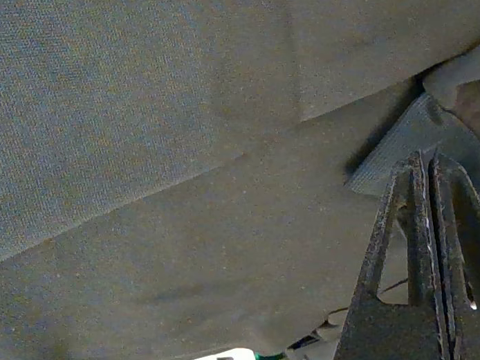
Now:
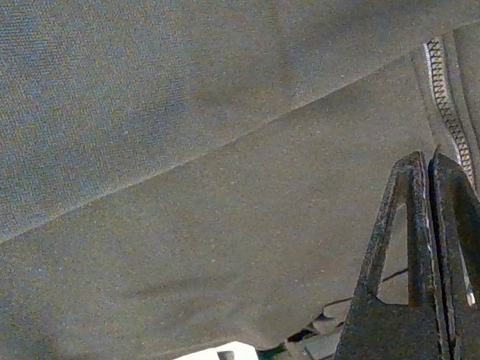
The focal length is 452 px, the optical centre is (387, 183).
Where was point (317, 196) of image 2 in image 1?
[324, 206]
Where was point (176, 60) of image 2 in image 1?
[194, 76]
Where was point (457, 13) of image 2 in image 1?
[462, 32]
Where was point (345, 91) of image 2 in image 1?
[354, 106]
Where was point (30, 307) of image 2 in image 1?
[47, 311]
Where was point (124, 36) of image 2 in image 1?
[147, 53]
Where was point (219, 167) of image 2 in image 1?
[232, 178]
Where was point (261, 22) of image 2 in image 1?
[276, 40]
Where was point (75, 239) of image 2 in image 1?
[93, 246]
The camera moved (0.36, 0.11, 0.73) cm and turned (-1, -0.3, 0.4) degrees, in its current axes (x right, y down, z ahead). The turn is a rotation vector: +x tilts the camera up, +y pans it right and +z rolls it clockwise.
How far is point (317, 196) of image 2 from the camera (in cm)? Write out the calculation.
Match in image 1: (324, 206)
Lens distortion: small
Without the rotation = (324, 206) rotated by (1, 0.3, -0.4) degrees = (327, 199)
Shift in x = 327 - 317 = 10 px
Pixels from centre = 327 - 387 = -60 px
Depth = (focal length × move right - pixels from centre × move ahead) / shift = (452 × 0.36 - (-60) × 0.73) / 10 = (162.72 - (-43.8)) / 10 = 206.52 / 10 = 20.7 cm
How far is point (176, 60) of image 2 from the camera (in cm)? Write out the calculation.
Match in image 1: (194, 76)
Lens distortion: small
Without the rotation = (194, 76) rotated by (1, 0.3, -0.4) degrees = (195, 69)
Shift in x = 195 - 176 = 19 px
Pixels from centre = 195 - 387 = -192 px
Depth = (focal length × move right - pixels from centre × move ahead) / shift = (452 × 0.36 - (-192) × 0.73) / 19 = (162.72 - (-140.16)) / 19 = 302.88 / 19 = 15.9 cm
